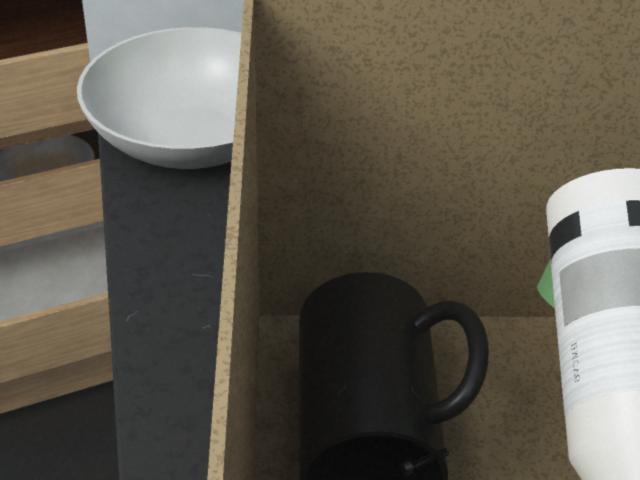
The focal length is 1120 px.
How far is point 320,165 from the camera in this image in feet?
1.98

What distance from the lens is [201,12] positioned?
1.11 metres

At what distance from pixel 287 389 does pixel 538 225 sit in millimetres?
170

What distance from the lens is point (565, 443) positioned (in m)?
0.61

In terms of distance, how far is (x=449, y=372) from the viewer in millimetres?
645

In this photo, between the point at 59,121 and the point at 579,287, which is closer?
the point at 579,287

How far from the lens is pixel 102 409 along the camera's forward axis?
1.85 metres

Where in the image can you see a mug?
[377,379]

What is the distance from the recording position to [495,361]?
25.69 inches

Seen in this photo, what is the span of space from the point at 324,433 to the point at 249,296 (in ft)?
0.25

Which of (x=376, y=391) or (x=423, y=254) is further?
(x=423, y=254)

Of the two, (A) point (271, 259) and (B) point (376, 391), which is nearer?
(B) point (376, 391)

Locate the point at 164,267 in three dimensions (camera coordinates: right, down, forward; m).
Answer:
(-0.099, 0.017, 0.713)

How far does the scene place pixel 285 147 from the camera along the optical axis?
596 millimetres

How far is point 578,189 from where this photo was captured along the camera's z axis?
0.47 m

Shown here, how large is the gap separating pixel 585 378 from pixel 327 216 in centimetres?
22.8

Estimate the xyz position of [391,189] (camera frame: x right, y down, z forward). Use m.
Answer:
(0.039, -0.028, 0.616)

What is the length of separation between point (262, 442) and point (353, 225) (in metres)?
0.13
